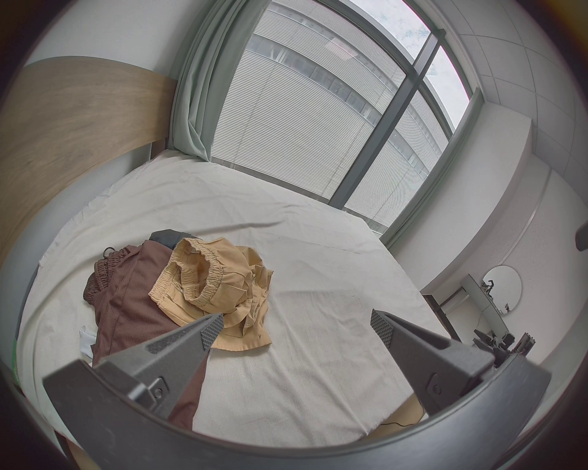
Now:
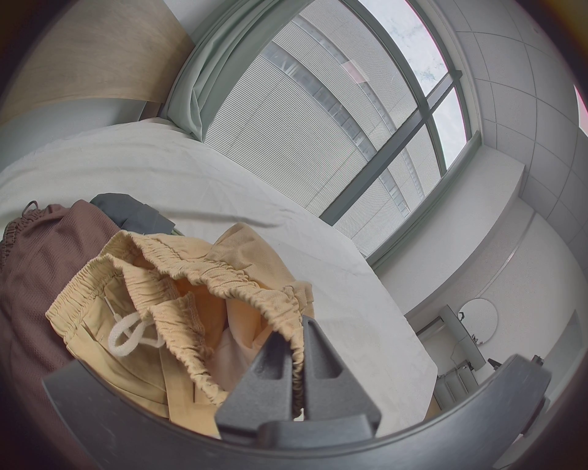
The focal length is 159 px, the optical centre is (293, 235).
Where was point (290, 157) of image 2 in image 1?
[288, 155]
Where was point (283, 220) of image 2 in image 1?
[285, 216]
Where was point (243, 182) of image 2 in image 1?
[248, 189]
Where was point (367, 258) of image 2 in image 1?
[383, 234]
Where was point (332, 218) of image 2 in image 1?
[340, 201]
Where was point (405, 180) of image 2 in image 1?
[409, 151]
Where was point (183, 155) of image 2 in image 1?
[196, 181]
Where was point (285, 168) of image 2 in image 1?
[286, 165]
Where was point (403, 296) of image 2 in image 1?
[424, 267]
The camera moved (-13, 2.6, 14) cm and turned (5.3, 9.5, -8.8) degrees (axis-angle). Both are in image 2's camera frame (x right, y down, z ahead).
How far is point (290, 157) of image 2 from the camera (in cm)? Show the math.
Same point in image 1: (288, 155)
Lens distortion: too large to triangulate
Depth by eye ~ 114.6 cm
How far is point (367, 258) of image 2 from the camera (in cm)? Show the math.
Same point in image 1: (383, 234)
Lens distortion: too large to triangulate
Depth by eye ~ 202.8 cm
